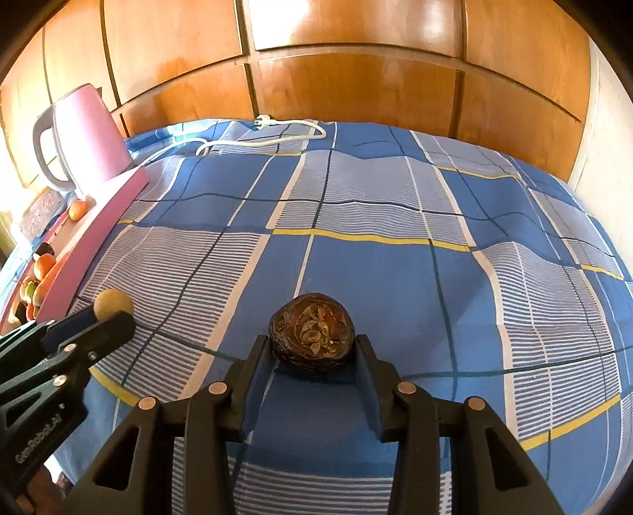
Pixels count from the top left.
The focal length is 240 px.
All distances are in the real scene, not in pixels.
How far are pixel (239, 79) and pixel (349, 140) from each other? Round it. 26 centimetres
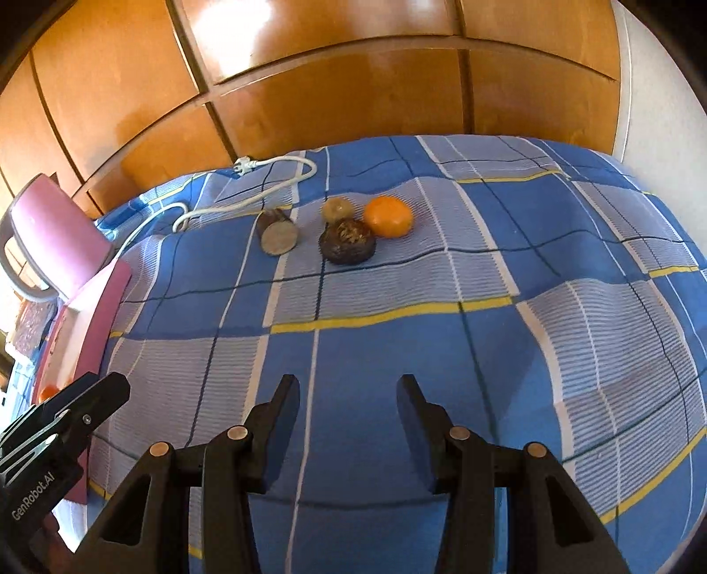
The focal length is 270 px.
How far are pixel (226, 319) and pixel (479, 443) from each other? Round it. 18 centimetres
